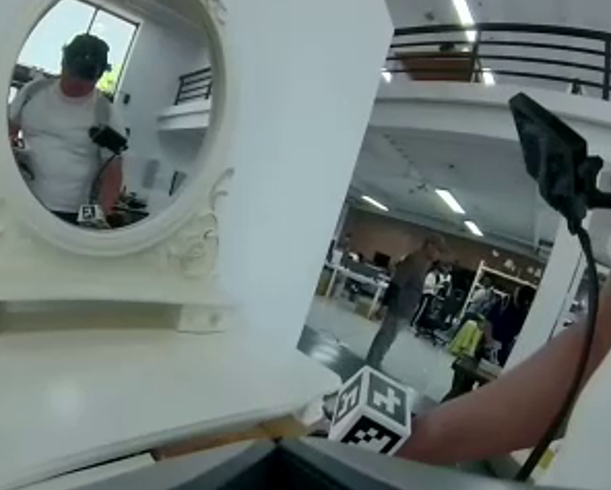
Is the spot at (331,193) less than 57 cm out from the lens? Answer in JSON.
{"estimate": false}
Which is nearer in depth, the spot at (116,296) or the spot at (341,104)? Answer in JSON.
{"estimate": "spot at (116,296)"}
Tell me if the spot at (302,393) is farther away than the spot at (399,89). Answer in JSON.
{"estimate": false}
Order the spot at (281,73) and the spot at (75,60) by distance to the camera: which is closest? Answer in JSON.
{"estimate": "spot at (75,60)"}
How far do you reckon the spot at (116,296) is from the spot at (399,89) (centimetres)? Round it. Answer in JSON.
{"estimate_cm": 311}
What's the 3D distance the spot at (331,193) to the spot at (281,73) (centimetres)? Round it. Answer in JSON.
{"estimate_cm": 49}
